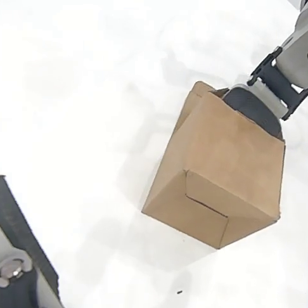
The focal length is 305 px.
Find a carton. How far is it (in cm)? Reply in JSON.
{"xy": [217, 165], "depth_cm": 21.4}
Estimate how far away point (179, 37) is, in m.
0.38
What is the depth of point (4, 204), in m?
0.09
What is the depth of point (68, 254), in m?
0.21
